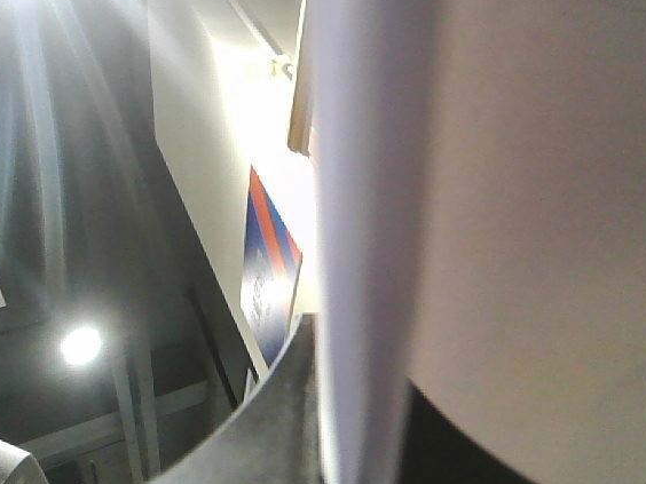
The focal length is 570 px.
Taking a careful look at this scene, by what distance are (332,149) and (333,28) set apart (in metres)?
0.015

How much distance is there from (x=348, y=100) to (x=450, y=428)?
45mm

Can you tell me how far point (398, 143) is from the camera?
118mm

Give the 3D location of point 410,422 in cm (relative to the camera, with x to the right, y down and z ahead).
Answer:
(1.2, 2.4, 7.8)

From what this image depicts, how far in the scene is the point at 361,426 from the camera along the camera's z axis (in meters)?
0.078

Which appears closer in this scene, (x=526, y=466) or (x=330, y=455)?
(x=330, y=455)

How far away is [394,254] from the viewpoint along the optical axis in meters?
0.127

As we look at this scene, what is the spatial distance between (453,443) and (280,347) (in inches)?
56.32

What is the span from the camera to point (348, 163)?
6.8 centimetres

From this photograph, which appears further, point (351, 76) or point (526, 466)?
point (526, 466)

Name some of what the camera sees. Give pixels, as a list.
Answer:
- paper [536, 184]

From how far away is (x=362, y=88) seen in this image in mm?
68

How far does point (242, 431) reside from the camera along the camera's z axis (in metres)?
0.075

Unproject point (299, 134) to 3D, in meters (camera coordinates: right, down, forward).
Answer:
(-0.048, -0.221, 1.151)

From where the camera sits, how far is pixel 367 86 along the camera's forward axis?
6.8 cm

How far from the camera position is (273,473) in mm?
65

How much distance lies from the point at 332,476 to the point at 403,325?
21.9 centimetres
